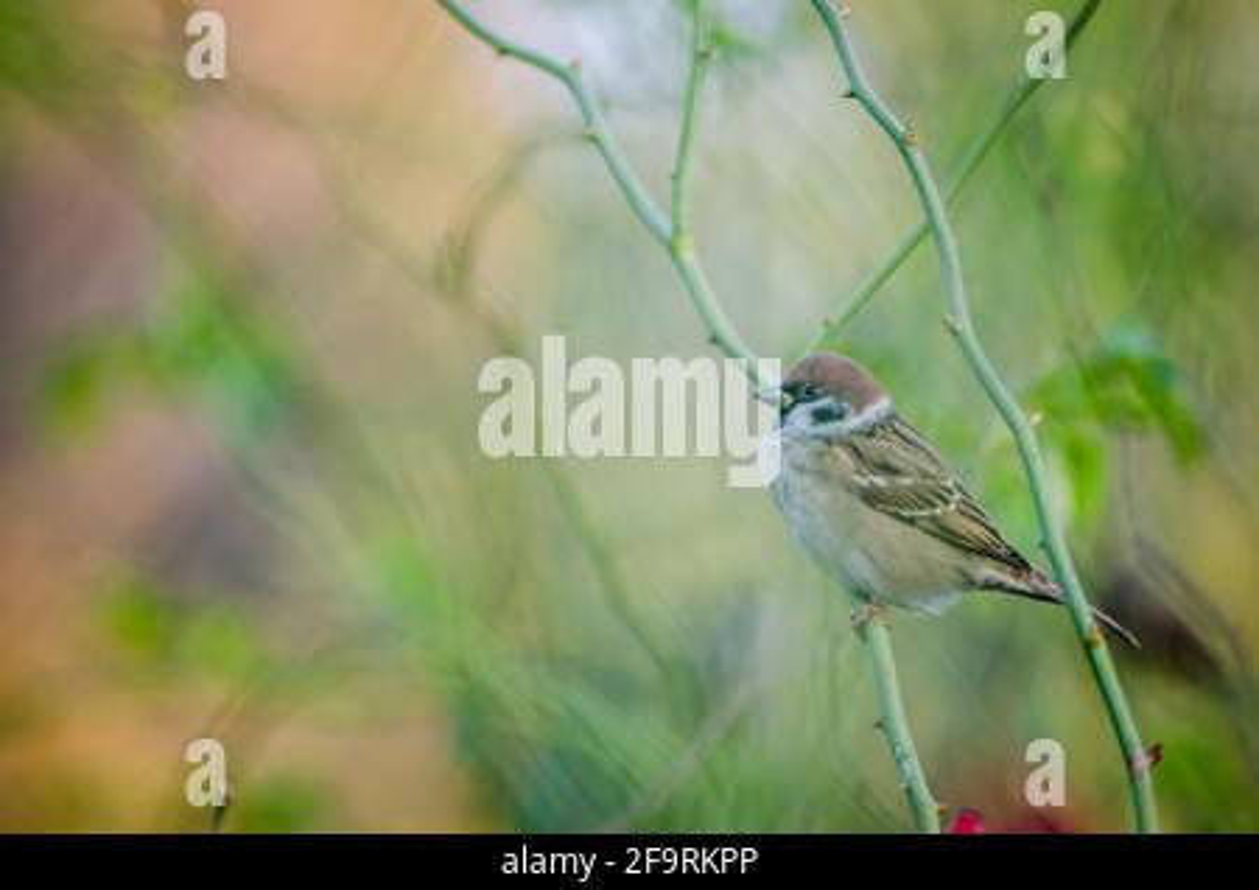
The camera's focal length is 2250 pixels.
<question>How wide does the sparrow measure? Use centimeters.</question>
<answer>4.9</answer>
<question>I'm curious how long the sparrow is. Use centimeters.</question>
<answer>13.2</answer>
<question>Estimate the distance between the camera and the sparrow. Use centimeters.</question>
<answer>68.8</answer>
